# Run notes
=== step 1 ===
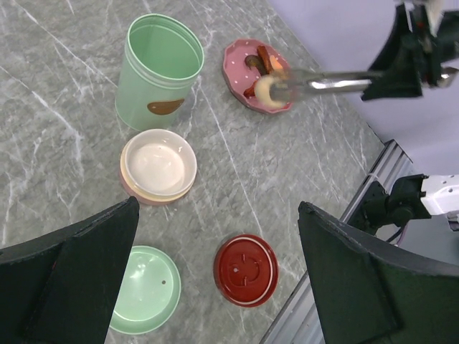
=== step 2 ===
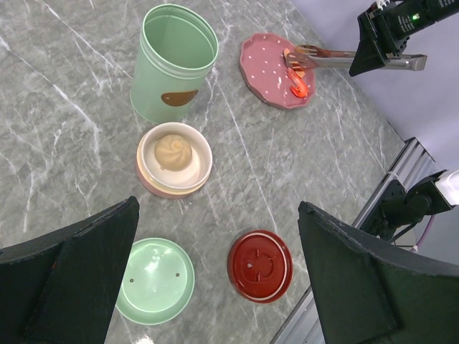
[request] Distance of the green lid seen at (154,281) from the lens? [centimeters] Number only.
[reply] 39.9
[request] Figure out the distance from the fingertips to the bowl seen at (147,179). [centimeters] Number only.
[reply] 28.3
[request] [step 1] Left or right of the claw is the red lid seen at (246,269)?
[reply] right
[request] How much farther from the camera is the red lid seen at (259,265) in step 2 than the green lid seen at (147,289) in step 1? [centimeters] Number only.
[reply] 8.1
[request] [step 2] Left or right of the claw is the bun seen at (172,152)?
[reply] left
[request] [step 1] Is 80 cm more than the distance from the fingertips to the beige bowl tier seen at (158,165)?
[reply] yes
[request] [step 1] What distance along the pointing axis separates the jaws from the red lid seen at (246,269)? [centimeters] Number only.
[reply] 9.9
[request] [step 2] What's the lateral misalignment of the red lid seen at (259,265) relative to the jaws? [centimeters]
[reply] right 5.8
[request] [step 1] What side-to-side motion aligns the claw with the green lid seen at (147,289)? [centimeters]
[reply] left 10.9
